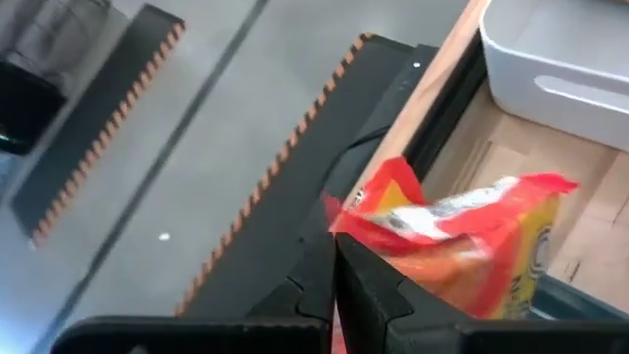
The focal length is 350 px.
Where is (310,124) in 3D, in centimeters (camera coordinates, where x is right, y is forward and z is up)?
(-1.6, 136.3, 20.0)

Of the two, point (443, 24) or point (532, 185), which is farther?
point (443, 24)

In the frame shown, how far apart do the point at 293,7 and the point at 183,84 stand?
655 millimetres

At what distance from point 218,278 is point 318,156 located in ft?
1.946

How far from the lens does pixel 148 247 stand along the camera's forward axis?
1.506 meters

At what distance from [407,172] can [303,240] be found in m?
0.555

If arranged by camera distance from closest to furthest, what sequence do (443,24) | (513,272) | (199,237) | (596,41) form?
1. (513,272)
2. (596,41)
3. (443,24)
4. (199,237)

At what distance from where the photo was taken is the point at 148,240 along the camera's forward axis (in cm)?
152.0

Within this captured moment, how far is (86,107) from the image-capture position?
80.53 inches

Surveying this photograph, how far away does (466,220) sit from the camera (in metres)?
0.136

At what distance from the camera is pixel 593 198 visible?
0.725 ft

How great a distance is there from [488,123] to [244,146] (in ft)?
4.209

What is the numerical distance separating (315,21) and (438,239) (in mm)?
1561

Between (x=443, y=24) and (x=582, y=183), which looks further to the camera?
(x=443, y=24)

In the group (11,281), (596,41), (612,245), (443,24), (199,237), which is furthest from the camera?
(11,281)

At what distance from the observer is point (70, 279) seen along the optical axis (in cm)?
164.1

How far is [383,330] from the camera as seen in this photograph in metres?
0.060

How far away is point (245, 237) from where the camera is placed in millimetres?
1317

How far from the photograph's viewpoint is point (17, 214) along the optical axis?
6.513 feet

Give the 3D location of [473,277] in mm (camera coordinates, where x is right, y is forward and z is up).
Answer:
(57, 125, -36)

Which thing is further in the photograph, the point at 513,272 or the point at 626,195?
the point at 626,195

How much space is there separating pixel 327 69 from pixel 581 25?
1.221m

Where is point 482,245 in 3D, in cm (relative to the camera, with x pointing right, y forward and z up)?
(6.1, 12.8, -2.5)
